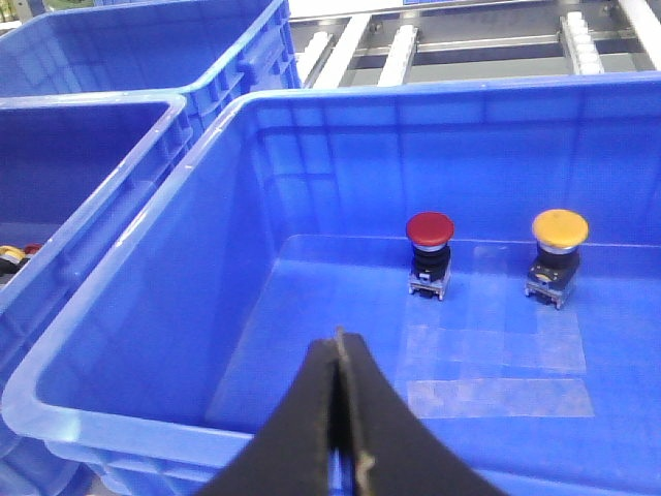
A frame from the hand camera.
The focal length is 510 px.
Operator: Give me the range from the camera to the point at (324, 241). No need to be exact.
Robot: 0.53 m
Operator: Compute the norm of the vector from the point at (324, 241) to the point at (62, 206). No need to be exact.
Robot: 0.32 m
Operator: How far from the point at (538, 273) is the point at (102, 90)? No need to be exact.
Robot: 0.76 m
